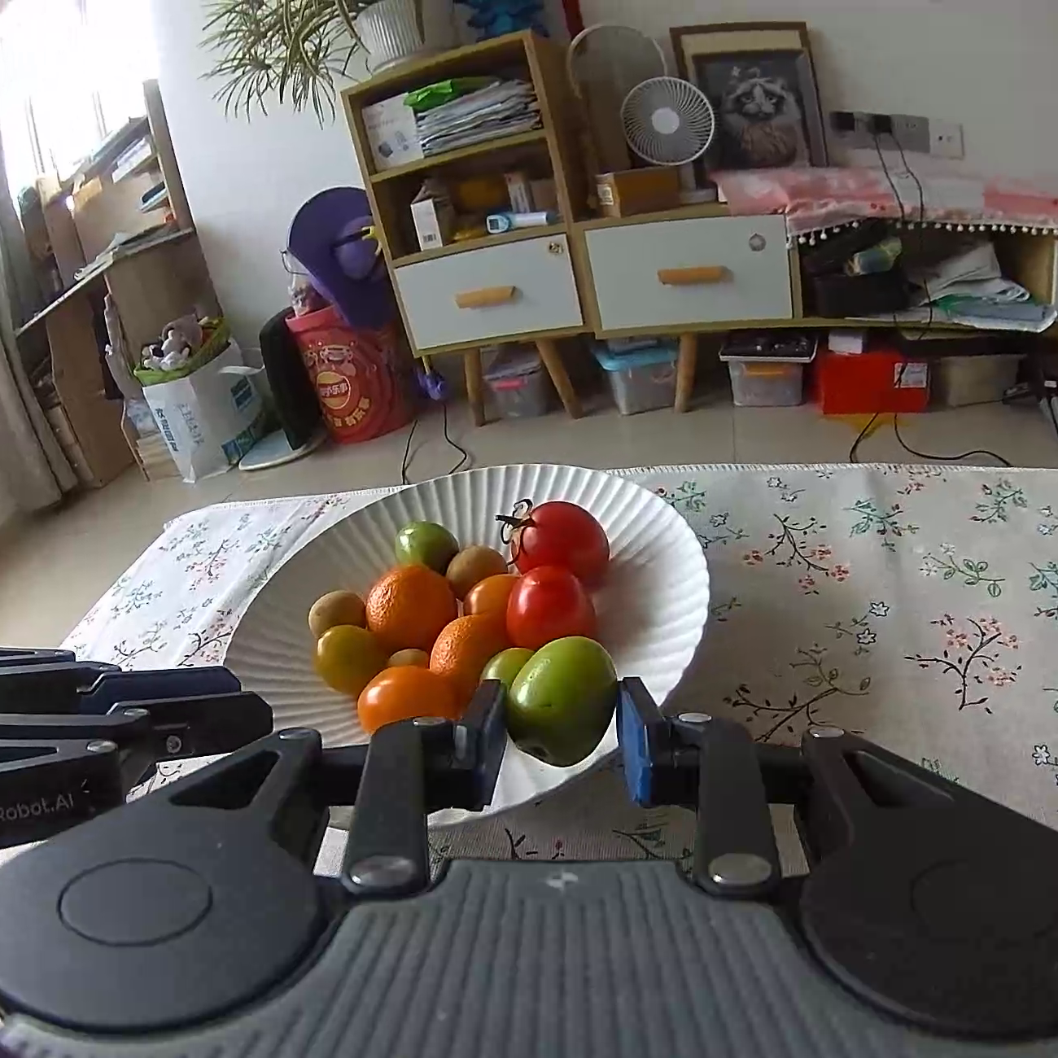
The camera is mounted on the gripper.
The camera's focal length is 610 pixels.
<question>Planning a pinch grasp: is the green fruit narrower than the 0.01 m finger gap?</question>
<answer>No.</answer>
<question>Which is further off, the white plate or the green fruit? Answer in a sentence.</question>
<answer>The white plate is the farther one.</answer>
